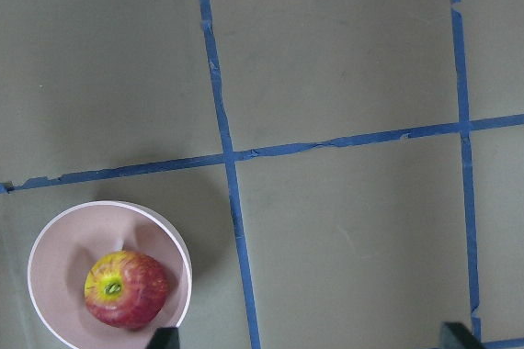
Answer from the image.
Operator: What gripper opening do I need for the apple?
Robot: Around 7.4 centimetres, I'd say.
